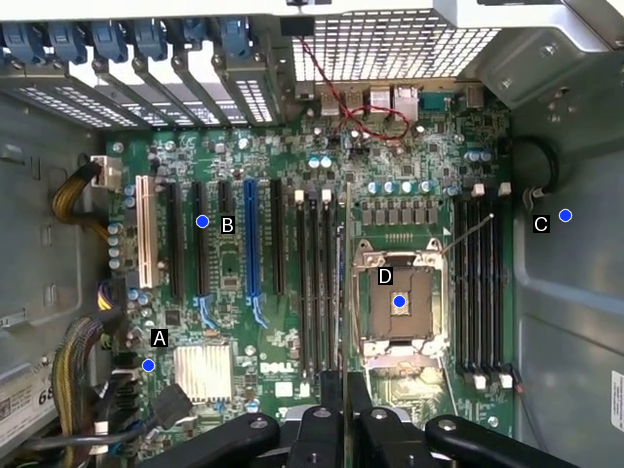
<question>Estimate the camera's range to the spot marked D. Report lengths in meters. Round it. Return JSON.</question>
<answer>{"value_m": 0.31}</answer>
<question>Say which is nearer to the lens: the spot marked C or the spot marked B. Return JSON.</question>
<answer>{"value": "spot marked C"}</answer>
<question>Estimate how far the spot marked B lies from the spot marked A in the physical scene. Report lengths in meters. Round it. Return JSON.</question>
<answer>{"value_m": 0.13}</answer>
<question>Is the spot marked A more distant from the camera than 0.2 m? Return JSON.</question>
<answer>{"value": true}</answer>
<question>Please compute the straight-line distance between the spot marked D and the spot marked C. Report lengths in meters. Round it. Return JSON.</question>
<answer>{"value_m": 0.13}</answer>
